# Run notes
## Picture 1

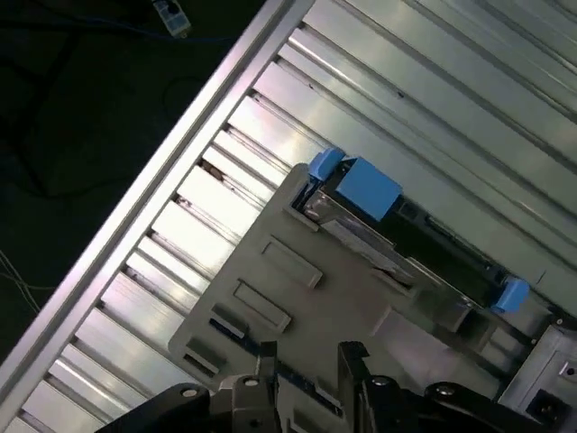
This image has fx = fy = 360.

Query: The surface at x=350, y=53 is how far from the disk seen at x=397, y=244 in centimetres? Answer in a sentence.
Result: The real-world distance between the disk seen at x=397, y=244 and the surface at x=350, y=53 is approximately 23.3 centimetres.
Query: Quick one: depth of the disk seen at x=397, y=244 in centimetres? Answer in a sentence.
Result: As far as I can tell, the disk seen at x=397, y=244 is 17.3 centimetres from the camera.
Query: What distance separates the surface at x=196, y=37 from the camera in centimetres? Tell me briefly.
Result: The depth of the surface at x=196, y=37 is 116.6 centimetres.
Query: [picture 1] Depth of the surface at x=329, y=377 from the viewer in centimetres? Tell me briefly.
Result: The depth of the surface at x=329, y=377 is 31.5 centimetres.
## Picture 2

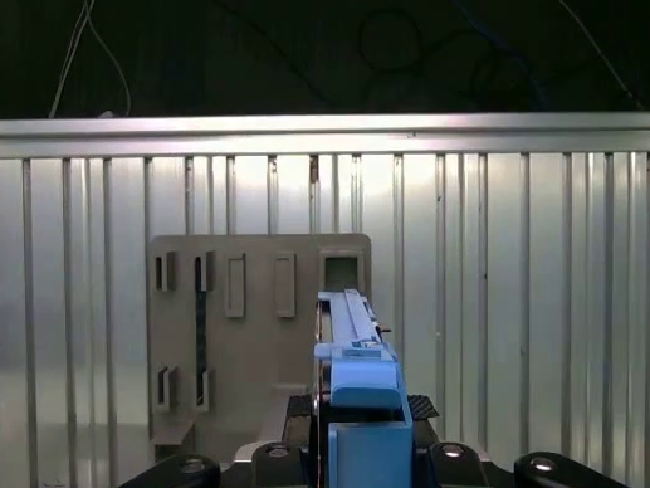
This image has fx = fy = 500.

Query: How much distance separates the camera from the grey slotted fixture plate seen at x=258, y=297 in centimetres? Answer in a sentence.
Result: The grey slotted fixture plate seen at x=258, y=297 has a depth from the camera of 46.9 centimetres.
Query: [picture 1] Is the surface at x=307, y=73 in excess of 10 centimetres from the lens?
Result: yes
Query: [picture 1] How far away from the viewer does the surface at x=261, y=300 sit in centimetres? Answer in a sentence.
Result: In camera coordinates, the surface at x=261, y=300 has a depth of 31.0 centimetres.
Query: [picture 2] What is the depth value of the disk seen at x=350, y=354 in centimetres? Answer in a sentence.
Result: The range from the camera to the disk seen at x=350, y=354 is 14.3 centimetres.
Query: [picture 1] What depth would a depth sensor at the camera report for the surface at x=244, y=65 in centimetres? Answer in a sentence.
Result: The distance from the camera to the surface at x=244, y=65 is 33.5 centimetres.
